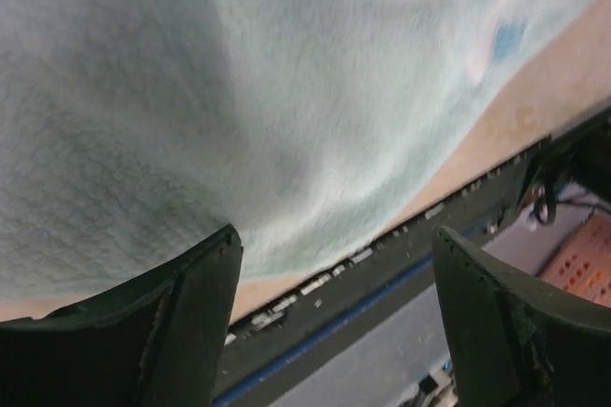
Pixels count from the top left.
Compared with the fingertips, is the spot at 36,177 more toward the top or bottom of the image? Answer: top
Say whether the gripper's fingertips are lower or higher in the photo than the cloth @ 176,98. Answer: lower
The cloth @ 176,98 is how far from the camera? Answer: approximately 0.109 m
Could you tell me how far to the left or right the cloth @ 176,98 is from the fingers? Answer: left by 0.043 m
